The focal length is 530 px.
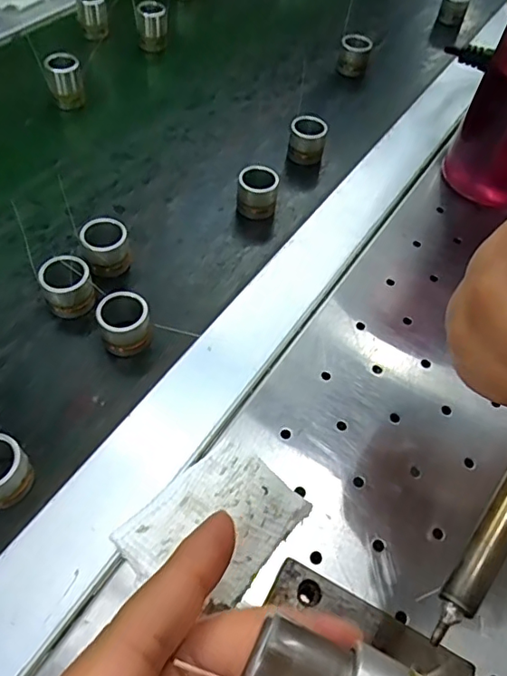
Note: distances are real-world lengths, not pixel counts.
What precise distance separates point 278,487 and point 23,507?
0.109 metres

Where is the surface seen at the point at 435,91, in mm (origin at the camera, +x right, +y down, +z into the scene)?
(147, -200, 434)

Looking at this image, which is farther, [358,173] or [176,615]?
[358,173]

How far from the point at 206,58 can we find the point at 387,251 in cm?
28.0

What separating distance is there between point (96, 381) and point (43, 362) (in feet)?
0.096

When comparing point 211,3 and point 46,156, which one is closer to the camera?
point 46,156

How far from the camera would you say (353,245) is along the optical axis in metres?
0.322

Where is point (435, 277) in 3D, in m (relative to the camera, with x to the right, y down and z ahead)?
(0.106, -0.035, 0.313)

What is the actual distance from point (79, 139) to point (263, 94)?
0.156m

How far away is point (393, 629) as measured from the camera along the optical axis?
7.85 inches

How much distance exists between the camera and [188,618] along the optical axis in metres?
0.142

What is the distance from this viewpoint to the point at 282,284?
0.299 meters

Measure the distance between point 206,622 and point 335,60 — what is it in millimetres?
444

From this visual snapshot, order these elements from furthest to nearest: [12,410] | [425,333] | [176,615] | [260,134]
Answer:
1. [260,134]
2. [425,333]
3. [12,410]
4. [176,615]

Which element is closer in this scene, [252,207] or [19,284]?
[19,284]

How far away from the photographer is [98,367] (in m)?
0.271

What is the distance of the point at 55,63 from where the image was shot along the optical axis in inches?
14.63

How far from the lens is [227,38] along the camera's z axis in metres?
0.519

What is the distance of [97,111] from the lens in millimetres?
398

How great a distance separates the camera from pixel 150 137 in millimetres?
382

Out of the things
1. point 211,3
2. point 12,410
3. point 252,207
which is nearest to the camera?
point 12,410

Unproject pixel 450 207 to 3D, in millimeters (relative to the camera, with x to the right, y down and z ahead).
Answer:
(129, -85, 351)

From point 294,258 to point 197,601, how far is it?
0.206 m
